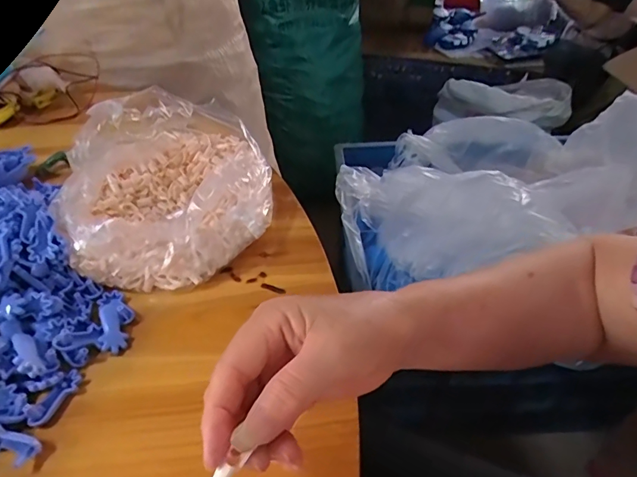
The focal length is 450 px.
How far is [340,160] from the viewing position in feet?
3.951

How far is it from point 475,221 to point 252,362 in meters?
0.652

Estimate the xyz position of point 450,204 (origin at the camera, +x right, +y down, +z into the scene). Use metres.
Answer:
(0.239, -0.061, 0.806)

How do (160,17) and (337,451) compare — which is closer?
(337,451)

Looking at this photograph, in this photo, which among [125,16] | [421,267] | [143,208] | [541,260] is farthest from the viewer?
[421,267]

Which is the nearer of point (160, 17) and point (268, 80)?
point (160, 17)

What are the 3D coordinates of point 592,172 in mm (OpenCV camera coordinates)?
(567, -136, 924)

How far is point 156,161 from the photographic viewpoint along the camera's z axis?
0.473 meters

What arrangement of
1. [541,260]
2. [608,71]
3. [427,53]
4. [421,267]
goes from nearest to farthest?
[541,260] < [421,267] < [608,71] < [427,53]

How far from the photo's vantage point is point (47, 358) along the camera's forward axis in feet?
0.999

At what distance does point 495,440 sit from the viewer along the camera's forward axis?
42.49 inches

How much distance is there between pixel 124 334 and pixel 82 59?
54.2 centimetres

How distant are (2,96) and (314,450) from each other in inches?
26.13

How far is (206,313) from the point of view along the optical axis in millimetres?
357

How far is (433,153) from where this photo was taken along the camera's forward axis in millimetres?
1145

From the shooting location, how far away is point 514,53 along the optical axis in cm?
162.4

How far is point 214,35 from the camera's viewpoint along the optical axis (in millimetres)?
793

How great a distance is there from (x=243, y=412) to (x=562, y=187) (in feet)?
2.995

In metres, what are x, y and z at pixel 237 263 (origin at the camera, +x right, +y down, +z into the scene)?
(-0.071, 0.022, 0.394)

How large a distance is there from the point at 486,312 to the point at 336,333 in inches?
4.68

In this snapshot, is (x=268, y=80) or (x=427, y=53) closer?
(x=268, y=80)

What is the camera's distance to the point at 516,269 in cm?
31.5

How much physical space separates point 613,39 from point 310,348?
6.728 ft
